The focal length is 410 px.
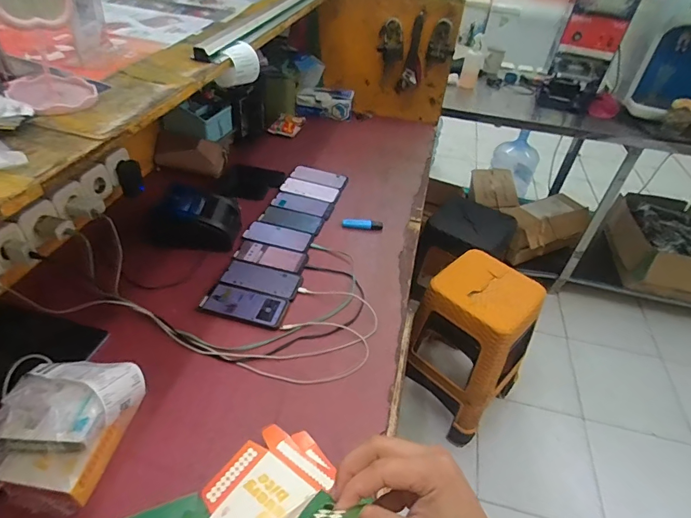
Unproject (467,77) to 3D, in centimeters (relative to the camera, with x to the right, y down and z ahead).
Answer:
(54.4, -81.3, 185.9)

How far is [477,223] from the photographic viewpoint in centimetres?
195.7

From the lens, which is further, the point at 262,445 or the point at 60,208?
the point at 60,208

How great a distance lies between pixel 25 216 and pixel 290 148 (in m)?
0.85

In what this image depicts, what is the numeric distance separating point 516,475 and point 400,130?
135.2 centimetres

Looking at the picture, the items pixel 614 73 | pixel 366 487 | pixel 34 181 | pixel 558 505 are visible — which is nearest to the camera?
pixel 366 487

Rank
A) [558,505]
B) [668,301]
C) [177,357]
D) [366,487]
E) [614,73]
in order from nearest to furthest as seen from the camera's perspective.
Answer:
[366,487] → [177,357] → [558,505] → [614,73] → [668,301]

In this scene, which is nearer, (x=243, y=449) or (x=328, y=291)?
(x=243, y=449)

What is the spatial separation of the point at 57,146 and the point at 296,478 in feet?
1.70

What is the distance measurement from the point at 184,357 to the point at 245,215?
463mm

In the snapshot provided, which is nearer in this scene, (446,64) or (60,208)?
(60,208)

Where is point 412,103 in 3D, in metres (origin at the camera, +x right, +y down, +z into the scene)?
(0.260, -0.604, 1.609)

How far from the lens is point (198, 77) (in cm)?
66.9

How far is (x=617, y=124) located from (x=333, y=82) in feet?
3.94

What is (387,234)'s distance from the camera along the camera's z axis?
107.7 centimetres

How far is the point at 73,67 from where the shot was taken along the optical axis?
2.017 ft

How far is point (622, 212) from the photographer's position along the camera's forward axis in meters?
1.92

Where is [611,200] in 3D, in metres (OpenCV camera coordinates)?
(1.206, -0.265, 1.893)

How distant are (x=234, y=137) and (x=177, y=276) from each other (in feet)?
2.08

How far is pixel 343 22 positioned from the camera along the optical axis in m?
1.45

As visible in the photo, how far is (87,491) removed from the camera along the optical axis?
561mm

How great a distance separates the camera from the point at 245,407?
2.268 feet

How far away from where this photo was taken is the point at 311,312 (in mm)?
854
